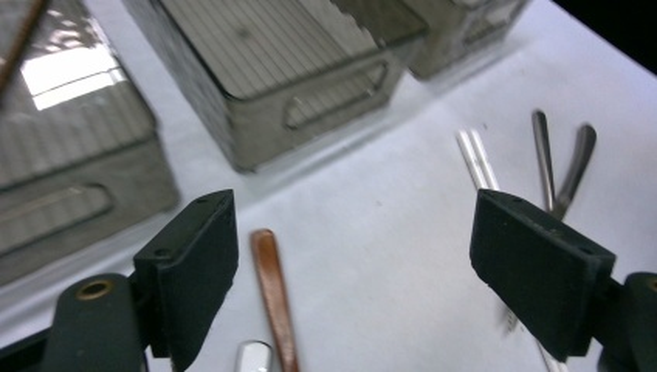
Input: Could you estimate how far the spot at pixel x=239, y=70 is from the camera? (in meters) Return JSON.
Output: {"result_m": 0.280}
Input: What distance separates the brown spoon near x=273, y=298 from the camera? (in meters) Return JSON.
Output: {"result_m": 0.196}
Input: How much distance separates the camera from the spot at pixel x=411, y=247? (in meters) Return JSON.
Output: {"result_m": 0.236}
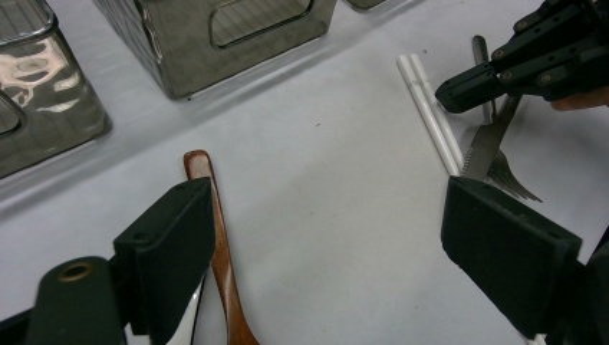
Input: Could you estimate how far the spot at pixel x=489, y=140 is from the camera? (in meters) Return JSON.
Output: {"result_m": 0.236}
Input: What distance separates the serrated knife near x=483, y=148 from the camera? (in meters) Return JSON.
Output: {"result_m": 0.230}
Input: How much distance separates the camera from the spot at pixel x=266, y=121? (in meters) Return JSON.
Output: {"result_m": 0.221}
